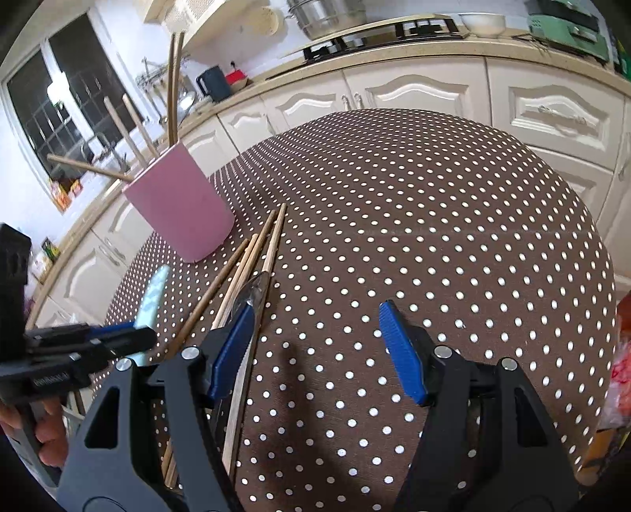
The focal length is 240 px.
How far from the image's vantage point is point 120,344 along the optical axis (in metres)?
0.114

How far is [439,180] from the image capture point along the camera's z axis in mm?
186

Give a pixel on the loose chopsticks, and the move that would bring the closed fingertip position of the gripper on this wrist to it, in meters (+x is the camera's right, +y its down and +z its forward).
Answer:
(252, 256), offset (-0.055, -0.026, 0.072)

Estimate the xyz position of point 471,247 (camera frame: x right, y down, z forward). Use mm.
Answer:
(100, 2, 134)

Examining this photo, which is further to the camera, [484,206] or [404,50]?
[404,50]

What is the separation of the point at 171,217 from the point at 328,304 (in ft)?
0.547

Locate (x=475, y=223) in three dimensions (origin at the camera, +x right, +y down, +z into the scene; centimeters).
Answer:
(11.1, -1.4, 14.4)

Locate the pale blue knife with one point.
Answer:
[154, 295]

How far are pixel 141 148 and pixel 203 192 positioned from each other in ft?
5.338

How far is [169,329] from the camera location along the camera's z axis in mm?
184

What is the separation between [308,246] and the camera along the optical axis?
0.627ft

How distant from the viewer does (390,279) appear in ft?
0.474

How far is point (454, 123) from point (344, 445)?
1.114ft

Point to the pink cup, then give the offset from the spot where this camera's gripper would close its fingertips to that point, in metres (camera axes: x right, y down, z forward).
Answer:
(182, 208), offset (-0.128, -0.070, 0.074)

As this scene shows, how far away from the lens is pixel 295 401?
11.2cm

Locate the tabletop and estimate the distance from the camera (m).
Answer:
(453, 236), 0.145 m

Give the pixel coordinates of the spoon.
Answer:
(252, 291)

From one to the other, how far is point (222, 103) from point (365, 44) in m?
0.743

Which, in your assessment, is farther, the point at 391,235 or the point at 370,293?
the point at 391,235

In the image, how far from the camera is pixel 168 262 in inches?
10.47

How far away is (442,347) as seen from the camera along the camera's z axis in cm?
7.4

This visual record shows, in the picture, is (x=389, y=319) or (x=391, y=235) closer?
(x=389, y=319)
